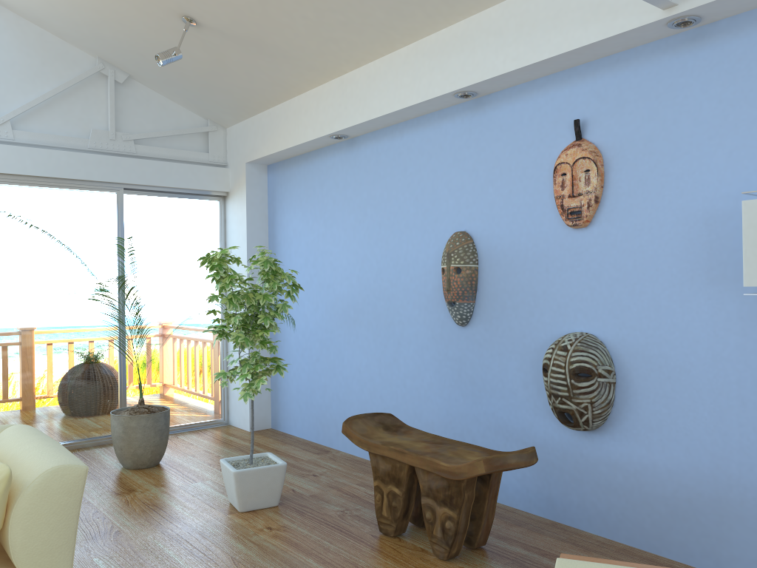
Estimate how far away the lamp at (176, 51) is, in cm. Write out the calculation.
Edges: (194, 20), (161, 66)
Real span ≈ 36.1 cm
Span in the image = √((194 - 161)² + (66 - 20)²) = 57 px
Focal length ≈ 660 px
Distance from the camera = focal length · real span / span in the image = 660 · 36.1 / 57 = 418.0 cm
